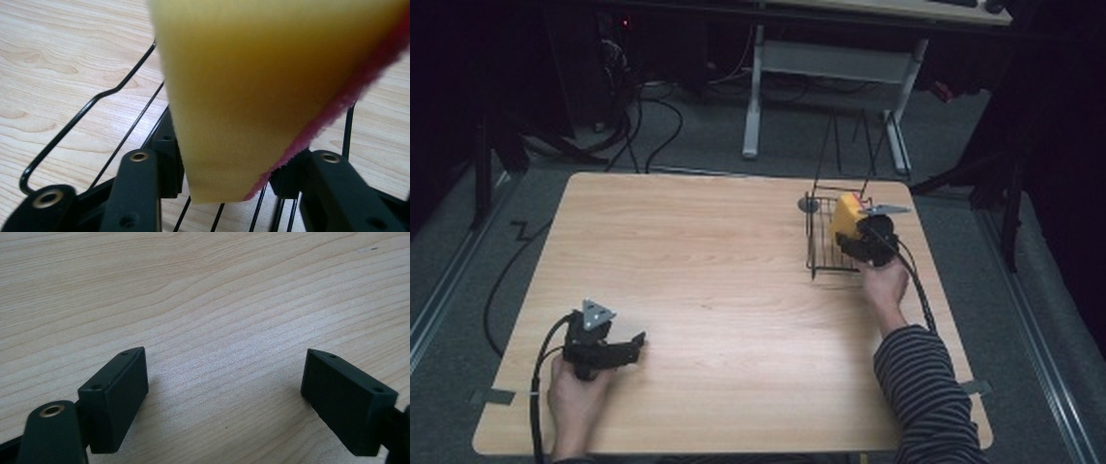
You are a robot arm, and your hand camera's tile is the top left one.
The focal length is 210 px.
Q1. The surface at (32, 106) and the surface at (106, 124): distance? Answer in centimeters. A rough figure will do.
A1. They're about 8 centimeters apart.

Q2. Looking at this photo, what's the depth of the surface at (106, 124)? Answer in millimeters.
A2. The camera is 177 millimeters from the surface at (106, 124).

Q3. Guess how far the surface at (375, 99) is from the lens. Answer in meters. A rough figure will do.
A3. Roughly 0.18 meters from the viewpoint.

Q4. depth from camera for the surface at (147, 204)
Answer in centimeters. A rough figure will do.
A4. Around 5 centimeters.

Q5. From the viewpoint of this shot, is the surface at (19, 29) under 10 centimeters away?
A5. nope

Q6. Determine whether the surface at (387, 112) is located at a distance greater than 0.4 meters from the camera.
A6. nope

